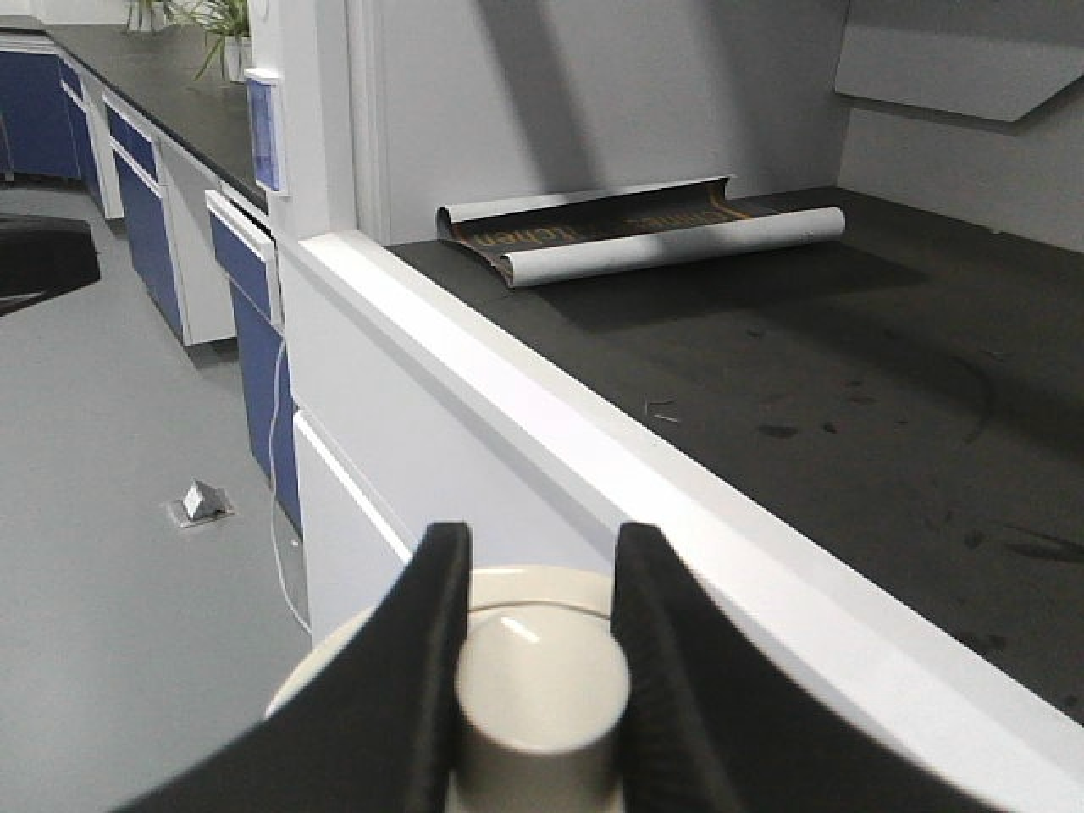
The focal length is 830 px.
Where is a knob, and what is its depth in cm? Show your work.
Position in the image: (539, 688)
Opposite edges: (460, 708), (621, 710)
Apparent size = sqrt((621 - 460)**2 + (710 - 708)**2) = 161 px
Actual size ~ 1.5 cm
Depth = focal length * actual size / apparent size = 830 * 1.5 / 161 = 7.7 cm
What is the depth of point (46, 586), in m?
1.631
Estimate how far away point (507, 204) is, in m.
0.908
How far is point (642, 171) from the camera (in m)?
1.030
